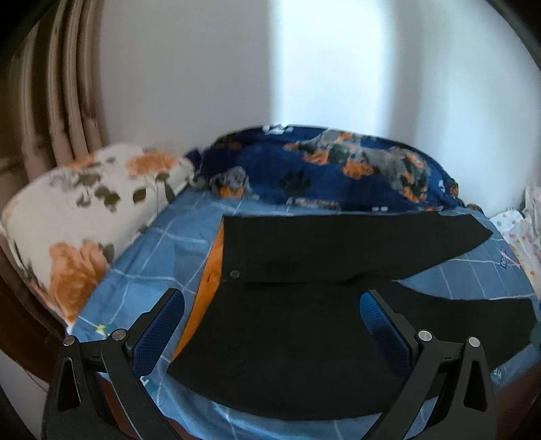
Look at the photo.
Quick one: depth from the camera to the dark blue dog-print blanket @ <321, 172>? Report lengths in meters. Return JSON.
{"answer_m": 0.469}
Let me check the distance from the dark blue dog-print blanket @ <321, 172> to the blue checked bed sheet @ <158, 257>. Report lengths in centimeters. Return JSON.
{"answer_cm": 40.0}
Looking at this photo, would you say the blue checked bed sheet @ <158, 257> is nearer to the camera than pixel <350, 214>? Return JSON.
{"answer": true}
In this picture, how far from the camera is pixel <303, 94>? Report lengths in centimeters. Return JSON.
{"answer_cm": 51.0}
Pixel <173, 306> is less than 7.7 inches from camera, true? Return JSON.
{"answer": true}
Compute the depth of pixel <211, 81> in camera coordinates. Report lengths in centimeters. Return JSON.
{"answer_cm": 50.5}
